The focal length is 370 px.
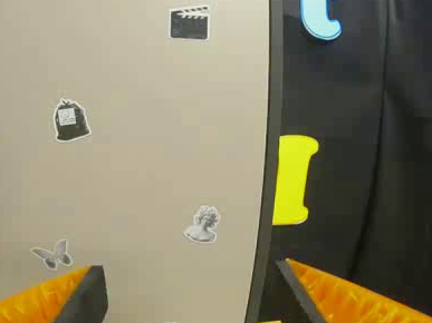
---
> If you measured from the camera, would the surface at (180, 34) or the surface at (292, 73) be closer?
surface at (180, 34)
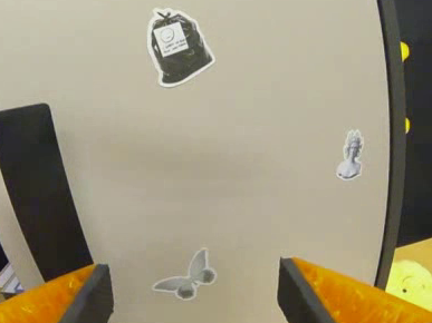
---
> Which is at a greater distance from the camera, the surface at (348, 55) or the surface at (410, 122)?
surface at (410, 122)
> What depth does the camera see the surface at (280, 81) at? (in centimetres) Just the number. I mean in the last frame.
25.2
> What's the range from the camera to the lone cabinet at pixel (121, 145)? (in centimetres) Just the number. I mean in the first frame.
39.4
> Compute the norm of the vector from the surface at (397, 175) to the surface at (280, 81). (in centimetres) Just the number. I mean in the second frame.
15.8
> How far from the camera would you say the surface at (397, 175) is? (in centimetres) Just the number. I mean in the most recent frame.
31.0
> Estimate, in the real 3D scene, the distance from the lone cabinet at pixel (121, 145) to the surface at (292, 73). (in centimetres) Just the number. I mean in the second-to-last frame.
73.3
